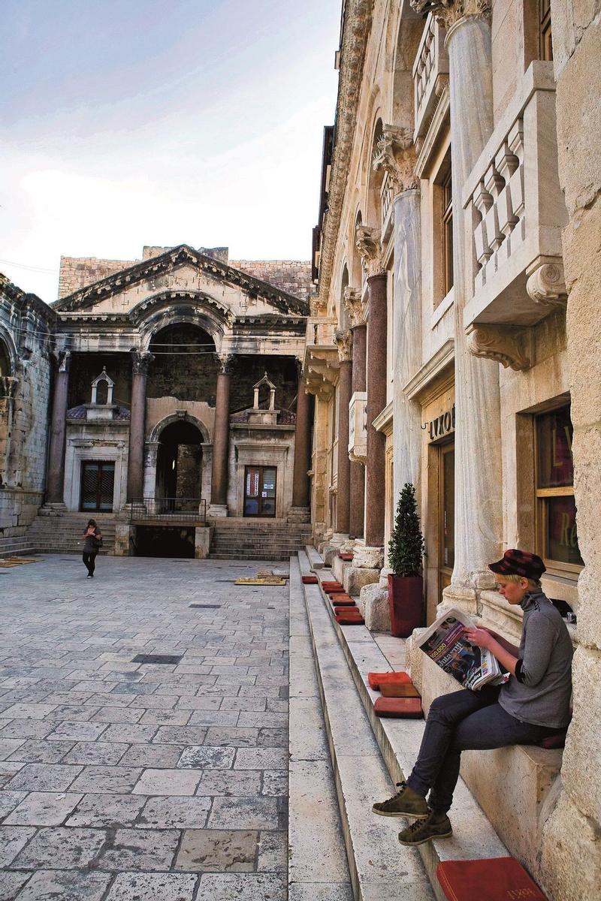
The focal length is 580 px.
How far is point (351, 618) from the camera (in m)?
7.355
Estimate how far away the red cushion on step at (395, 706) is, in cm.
417.2
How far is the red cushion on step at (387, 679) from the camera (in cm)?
477.0
